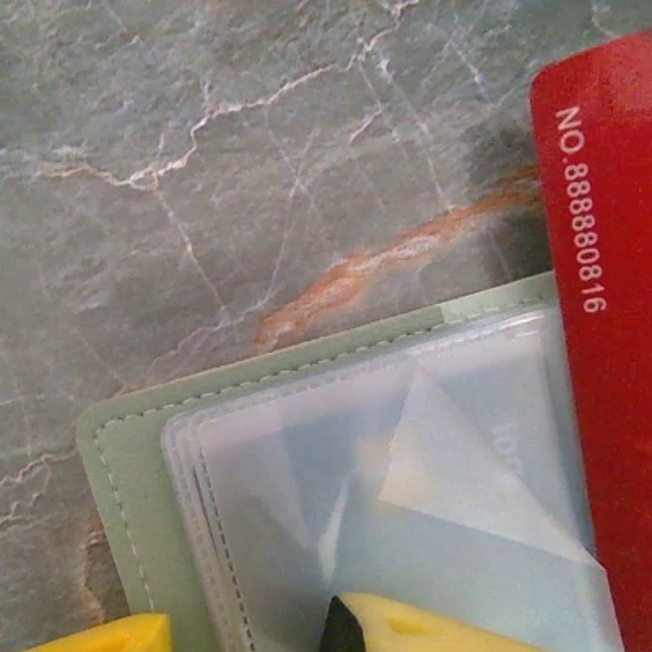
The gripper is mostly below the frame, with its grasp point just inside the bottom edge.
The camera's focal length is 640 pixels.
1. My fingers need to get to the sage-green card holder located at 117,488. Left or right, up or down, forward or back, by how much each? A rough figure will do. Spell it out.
left: twenty-one millimetres, up: sixteen millimetres and forward: twelve millimetres
